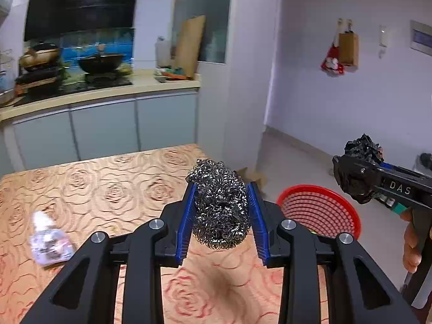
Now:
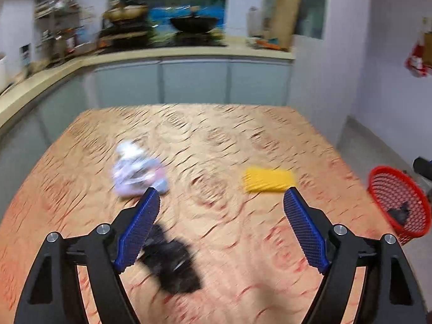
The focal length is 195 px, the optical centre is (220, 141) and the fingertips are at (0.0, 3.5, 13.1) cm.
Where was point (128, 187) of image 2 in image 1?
[45, 257]
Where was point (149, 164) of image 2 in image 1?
[55, 236]
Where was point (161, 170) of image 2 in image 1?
[66, 239]
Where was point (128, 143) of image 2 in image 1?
[40, 212]
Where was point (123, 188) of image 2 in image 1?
[42, 259]
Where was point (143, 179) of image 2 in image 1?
[55, 248]
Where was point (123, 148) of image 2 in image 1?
[35, 220]
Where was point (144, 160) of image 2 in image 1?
[51, 232]
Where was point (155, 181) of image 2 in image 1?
[65, 249]
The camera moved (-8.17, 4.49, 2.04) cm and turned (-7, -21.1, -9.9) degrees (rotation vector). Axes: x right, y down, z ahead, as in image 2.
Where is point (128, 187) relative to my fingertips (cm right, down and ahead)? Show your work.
In image 1: (45, 257)
Lens distortion: too large to triangulate
Depth by eye ≈ 23.5 cm
Right of the camera ≈ -12.2 cm
Down from the camera ≈ 6.2 cm
From the fingertips = (right, down, depth) − fingertips = (-12.2, 6.2, 23.5) − (0.0, 3.5, 13.1) = (-12.2, 2.7, 10.4) cm
Would closing now pinch that exact spot? no
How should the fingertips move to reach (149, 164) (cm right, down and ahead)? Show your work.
In image 1: (55, 236)
Lens distortion: too large to triangulate
Depth by eye ≈ 26.5 cm
Right of the camera ≈ -10.2 cm
Down from the camera ≈ 3.4 cm
From the fingertips = (right, down, depth) − fingertips = (-10.2, 3.4, 26.5) − (0.0, 3.5, 13.1) = (-10.2, -0.1, 13.4) cm
Would closing now pinch that exact spot? no
